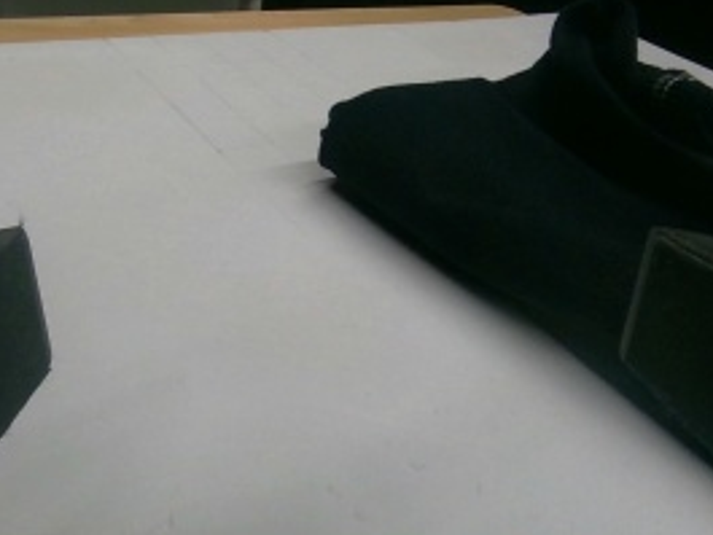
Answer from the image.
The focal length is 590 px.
**distance camera pixel x=566, y=332**
Roughly 21.4 centimetres.

**From pixel x=512, y=98, how far is pixel x=181, y=200?**
Roughly 18.3 centimetres.

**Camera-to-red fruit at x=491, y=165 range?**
Red fruit not found.

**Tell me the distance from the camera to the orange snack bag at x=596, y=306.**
Not found.

